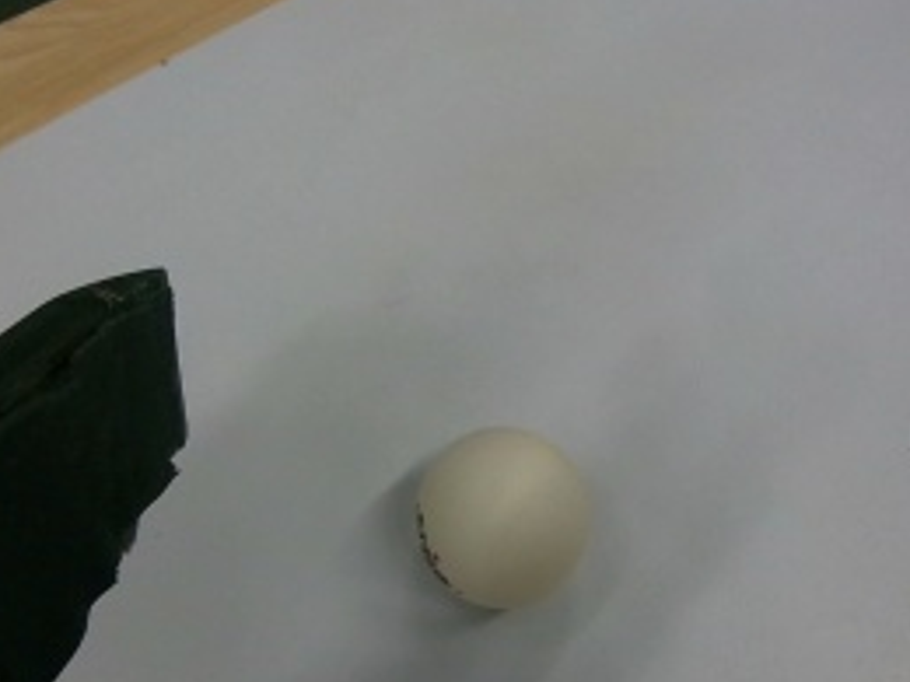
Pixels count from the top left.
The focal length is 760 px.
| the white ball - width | 4cm |
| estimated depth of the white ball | 16cm |
